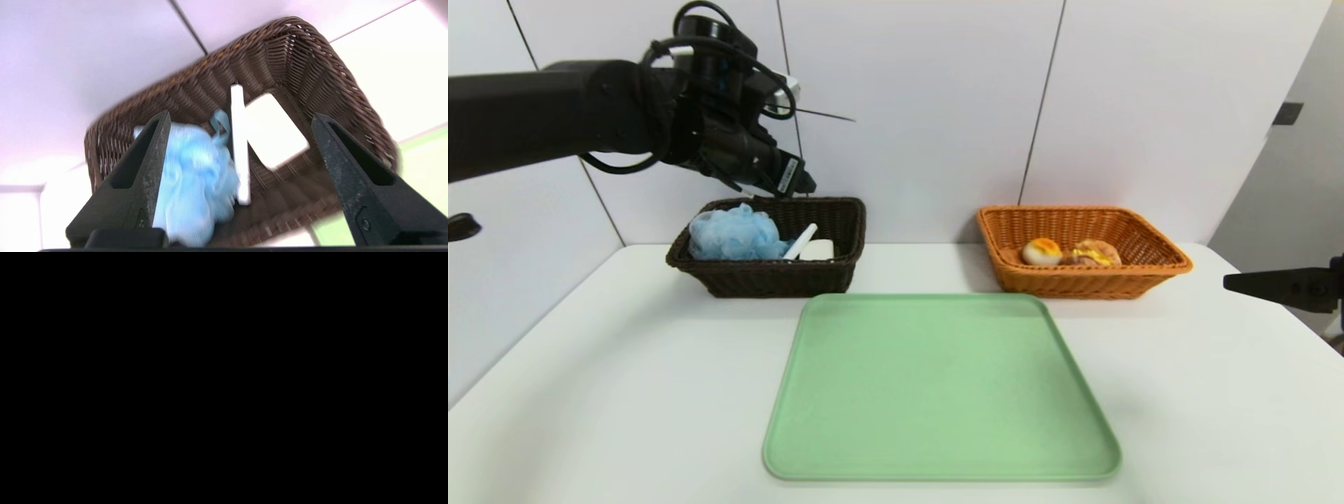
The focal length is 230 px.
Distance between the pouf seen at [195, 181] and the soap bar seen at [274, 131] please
Somewhere around 118 mm.
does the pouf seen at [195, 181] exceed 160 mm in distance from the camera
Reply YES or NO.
YES
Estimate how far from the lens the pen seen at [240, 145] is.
It's about 287 mm away.
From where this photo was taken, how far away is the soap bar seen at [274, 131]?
Around 279 mm.
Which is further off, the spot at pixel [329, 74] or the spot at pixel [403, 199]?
It would be the spot at pixel [329, 74].
